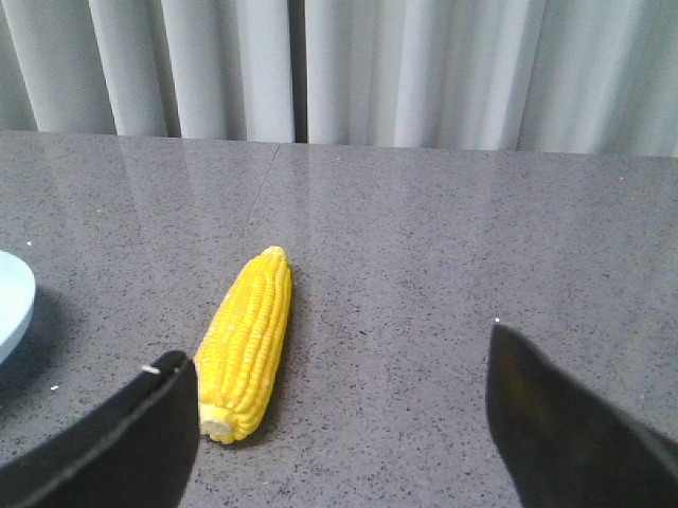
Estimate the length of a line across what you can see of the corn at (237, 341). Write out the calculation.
Real span ≈ 4.8 cm
Edge pixels: (207, 333), (279, 352)
Span in the image = √((279 − 207)² + (352 − 333)²) = 74 px
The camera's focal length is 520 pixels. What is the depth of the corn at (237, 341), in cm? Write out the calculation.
Depth = focal length × real span ÷ span in the image = 520 × 4.8 ÷ 74 = 33.7 cm
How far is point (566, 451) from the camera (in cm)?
8.3
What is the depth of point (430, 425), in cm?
32.8
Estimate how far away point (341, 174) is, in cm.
62.8
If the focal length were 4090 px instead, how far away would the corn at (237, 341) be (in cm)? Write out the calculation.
Depth = focal length × real span ÷ span in the image = 4090 × 4.8 ÷ 74 = 265.3 cm
